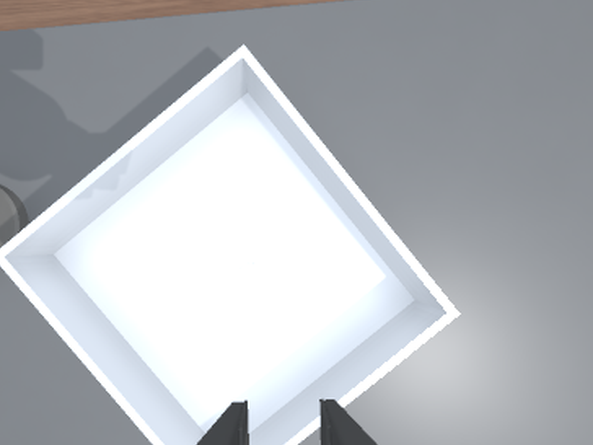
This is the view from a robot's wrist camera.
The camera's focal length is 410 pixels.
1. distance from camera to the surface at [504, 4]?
That's 464 mm.
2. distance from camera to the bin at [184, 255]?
That's 424 mm.
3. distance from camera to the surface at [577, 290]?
That's 453 mm.
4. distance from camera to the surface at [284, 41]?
That's 447 mm.
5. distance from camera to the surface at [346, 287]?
That's 433 mm.
